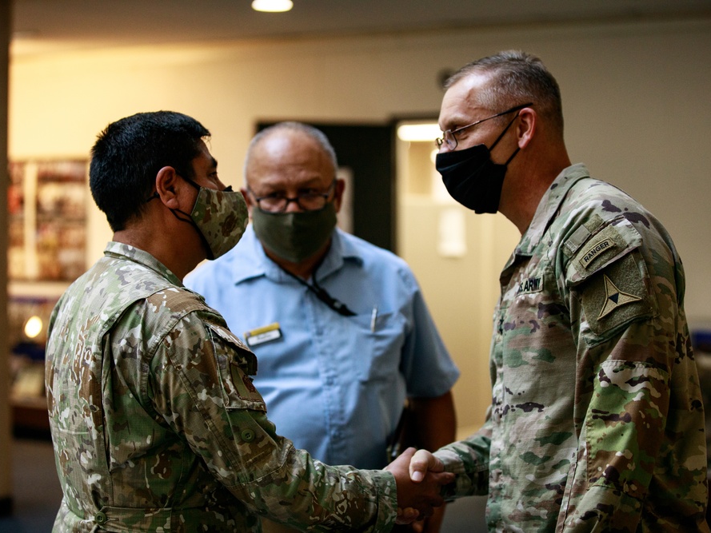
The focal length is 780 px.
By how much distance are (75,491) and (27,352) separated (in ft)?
19.9

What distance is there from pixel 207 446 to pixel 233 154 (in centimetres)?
505

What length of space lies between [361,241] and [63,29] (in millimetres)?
4157

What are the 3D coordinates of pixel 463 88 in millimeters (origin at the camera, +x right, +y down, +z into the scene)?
(257, -425, 1867)

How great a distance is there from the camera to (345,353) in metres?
2.30

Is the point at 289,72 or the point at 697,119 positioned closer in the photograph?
the point at 697,119

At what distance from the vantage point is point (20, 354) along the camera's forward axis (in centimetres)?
707

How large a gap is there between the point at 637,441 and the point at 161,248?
99cm

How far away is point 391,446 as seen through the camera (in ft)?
7.63

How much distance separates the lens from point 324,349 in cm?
229

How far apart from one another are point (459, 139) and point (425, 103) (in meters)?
3.98

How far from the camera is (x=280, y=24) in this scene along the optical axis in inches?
216

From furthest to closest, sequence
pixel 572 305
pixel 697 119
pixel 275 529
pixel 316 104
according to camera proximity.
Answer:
pixel 316 104 → pixel 697 119 → pixel 275 529 → pixel 572 305

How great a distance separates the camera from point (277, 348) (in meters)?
2.29

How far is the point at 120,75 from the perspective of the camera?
6692mm

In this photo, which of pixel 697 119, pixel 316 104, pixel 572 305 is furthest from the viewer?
pixel 316 104

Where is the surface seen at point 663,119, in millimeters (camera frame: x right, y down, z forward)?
(2007, -959, 5117)

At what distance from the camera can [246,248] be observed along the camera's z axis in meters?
2.47

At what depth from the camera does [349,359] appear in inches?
90.3

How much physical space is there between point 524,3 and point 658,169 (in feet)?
4.55

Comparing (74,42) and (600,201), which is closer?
(600,201)

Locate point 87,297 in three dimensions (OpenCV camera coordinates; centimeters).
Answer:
(-52, 6, 152)

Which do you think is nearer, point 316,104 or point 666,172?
point 666,172
